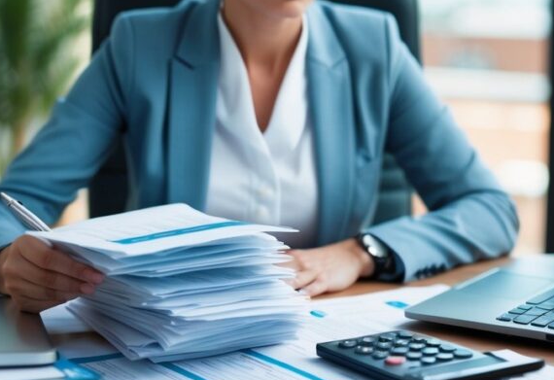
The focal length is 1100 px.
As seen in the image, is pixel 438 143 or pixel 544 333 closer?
pixel 544 333

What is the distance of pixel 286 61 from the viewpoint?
1.75m

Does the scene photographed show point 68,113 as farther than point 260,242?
Yes

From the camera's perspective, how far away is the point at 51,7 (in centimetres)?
462

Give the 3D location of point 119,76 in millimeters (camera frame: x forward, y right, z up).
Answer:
(1645, -237, 171)

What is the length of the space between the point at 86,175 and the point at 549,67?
2.43 m

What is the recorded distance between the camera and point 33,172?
5.04ft

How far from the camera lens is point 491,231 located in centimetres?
152

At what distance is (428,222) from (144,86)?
1.54ft

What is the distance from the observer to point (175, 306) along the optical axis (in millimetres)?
991

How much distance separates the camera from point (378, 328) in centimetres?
115

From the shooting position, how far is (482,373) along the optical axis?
0.92m

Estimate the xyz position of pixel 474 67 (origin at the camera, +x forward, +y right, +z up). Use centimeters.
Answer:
(428, 77, 48)

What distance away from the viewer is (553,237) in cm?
370

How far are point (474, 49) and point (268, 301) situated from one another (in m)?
3.37

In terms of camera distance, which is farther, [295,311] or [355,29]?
[355,29]

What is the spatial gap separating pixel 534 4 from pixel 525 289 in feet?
9.79

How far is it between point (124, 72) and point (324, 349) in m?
0.75

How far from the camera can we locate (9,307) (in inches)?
44.5

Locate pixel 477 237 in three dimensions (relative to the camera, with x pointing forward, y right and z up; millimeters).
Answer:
(1497, 273, -65)

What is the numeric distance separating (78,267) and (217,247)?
0.13m
